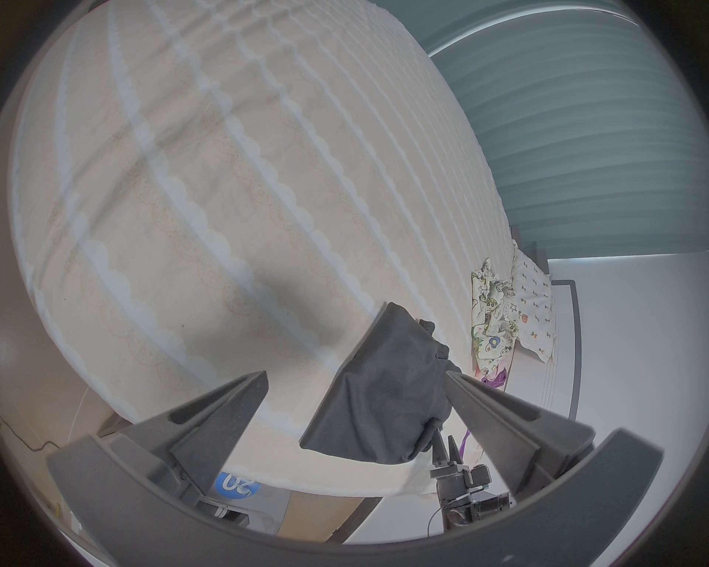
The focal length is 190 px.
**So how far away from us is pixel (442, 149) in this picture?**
40.4 cm

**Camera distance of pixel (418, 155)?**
32.1 cm

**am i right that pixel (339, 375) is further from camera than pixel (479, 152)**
No

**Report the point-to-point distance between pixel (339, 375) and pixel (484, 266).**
55.7 cm

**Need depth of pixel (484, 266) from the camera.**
52.3 cm

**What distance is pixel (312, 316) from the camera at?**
17.9 cm

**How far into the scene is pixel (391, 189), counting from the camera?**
26.0 cm

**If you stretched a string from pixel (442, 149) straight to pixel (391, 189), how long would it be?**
30.8 cm

